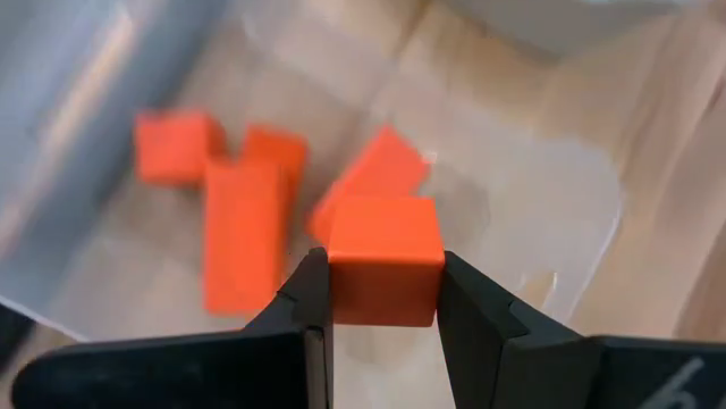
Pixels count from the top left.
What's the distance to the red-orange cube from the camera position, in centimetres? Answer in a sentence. The camera is 9.3 centimetres from the red-orange cube.
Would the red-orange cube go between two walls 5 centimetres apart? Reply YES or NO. YES
